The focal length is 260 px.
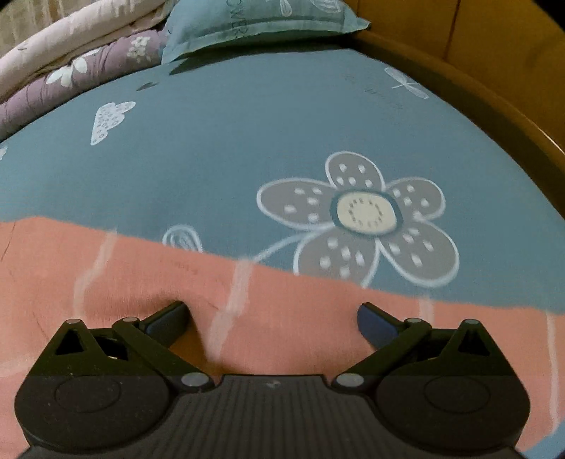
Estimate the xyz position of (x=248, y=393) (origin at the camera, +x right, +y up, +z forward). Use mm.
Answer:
(-6, -35, 54)

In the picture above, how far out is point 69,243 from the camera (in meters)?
0.17

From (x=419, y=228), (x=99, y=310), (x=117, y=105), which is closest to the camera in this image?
(x=99, y=310)

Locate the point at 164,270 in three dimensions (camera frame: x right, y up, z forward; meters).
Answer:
(-0.071, -0.017, 0.158)

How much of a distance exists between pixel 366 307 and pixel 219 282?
0.278ft

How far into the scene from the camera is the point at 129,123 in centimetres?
28.4

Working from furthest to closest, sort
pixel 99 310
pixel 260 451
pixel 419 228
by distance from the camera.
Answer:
pixel 419 228 > pixel 99 310 > pixel 260 451

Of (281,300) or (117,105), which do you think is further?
(117,105)

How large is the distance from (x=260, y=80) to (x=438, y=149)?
270 mm

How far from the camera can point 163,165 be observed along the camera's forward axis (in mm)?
229

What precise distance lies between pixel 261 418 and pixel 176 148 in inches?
10.17

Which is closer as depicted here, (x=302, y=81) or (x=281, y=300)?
(x=281, y=300)

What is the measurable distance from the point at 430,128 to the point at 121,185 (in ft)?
1.22

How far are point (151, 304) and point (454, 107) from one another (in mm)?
506

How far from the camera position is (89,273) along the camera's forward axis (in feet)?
0.51

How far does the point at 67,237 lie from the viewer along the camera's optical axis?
170 mm

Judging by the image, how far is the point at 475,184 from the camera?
221 millimetres

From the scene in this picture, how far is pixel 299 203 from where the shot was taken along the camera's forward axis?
20.2 cm

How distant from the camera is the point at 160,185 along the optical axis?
0.701 ft

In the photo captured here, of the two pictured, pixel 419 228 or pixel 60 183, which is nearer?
pixel 419 228

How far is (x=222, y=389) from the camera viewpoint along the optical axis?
2.14 inches

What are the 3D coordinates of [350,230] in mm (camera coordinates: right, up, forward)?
(56, 10, 188)

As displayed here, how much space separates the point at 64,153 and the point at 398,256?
0.41 metres
